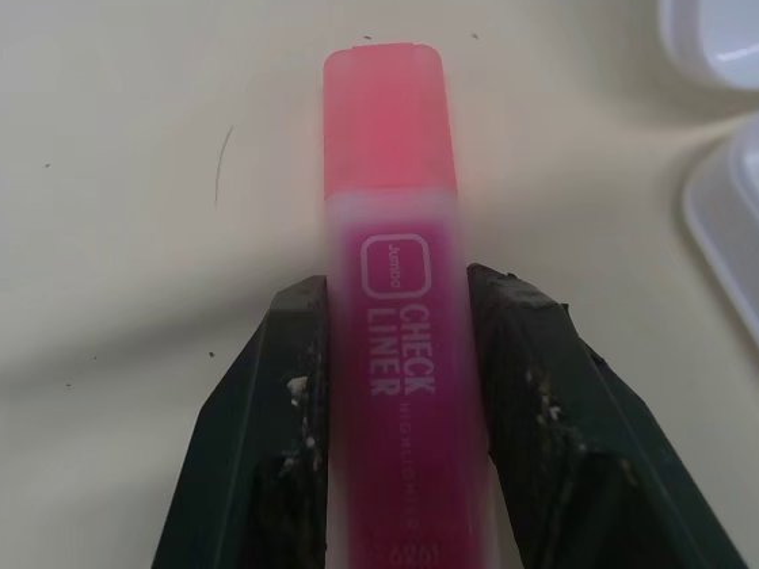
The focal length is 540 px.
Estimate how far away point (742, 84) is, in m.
0.099
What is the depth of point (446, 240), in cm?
8.8
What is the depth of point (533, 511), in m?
0.066
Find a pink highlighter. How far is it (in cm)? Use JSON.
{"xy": [408, 434], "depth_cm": 7.7}
